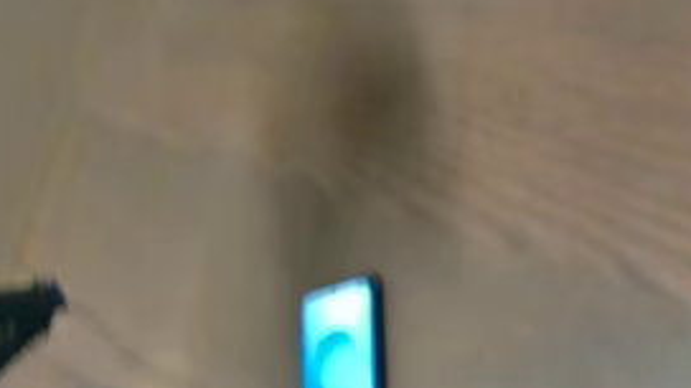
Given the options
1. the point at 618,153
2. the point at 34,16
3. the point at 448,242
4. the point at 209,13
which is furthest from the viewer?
the point at 34,16

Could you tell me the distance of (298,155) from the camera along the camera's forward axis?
675mm

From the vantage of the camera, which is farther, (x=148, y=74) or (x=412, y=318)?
(x=148, y=74)

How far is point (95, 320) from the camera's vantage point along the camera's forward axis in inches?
33.91

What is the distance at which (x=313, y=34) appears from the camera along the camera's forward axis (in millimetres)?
695

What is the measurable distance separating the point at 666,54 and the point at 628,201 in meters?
0.09

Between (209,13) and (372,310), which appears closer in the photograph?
(372,310)

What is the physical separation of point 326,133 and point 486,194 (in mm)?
177

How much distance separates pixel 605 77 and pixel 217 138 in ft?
1.32

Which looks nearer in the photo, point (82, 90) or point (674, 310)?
point (674, 310)

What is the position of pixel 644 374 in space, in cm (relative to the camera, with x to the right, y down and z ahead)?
(15.5, 9.5, 41.3)

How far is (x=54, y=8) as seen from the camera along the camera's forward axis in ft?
3.25

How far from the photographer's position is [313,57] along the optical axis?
0.69 meters

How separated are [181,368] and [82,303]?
203mm

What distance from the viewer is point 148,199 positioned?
2.749 feet

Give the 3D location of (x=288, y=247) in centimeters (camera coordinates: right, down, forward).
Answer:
(-4.1, 4.0, 66.1)

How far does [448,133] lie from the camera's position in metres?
0.56

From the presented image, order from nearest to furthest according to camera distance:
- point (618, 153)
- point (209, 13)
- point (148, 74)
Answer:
point (618, 153)
point (209, 13)
point (148, 74)

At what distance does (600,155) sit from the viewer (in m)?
0.46

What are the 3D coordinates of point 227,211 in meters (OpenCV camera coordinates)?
(-0.096, 0.014, 0.734)

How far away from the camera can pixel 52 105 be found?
101.4 cm

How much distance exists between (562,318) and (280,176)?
29.8 cm

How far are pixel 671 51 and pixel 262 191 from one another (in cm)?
37.1
